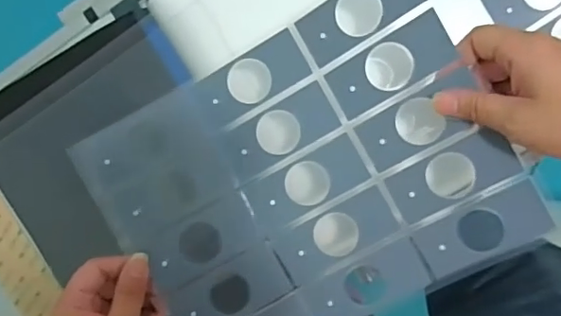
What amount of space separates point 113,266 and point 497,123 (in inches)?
11.73

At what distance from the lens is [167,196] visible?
0.428 meters

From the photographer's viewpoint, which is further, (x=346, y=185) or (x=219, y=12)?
(x=219, y=12)

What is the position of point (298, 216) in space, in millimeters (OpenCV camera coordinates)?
(15, 47, 428)

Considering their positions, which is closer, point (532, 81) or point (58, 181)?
point (532, 81)

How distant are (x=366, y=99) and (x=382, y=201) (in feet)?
0.258

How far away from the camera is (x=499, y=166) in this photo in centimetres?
38.3

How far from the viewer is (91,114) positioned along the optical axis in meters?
0.505

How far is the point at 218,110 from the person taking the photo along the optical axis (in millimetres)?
429

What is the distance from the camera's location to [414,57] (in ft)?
1.294

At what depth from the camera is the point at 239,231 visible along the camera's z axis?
431 millimetres

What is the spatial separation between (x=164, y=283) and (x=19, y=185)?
0.644ft

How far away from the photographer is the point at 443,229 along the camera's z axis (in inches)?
15.99

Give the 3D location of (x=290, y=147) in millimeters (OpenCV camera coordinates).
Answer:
(9, -8, 426)

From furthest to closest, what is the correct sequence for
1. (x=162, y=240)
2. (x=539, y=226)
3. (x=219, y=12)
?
(x=219, y=12), (x=162, y=240), (x=539, y=226)

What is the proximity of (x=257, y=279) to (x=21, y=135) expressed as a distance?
0.883 ft

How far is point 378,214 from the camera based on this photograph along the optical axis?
0.418m

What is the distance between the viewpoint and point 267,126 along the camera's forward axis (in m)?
0.427

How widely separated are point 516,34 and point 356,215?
0.171 m

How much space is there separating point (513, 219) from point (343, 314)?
148 mm

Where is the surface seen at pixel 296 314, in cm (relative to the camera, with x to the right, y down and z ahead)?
(1.3, 12.6, 42.8)

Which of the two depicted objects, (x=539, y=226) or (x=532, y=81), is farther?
(x=539, y=226)

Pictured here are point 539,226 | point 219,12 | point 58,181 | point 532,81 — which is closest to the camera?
point 532,81
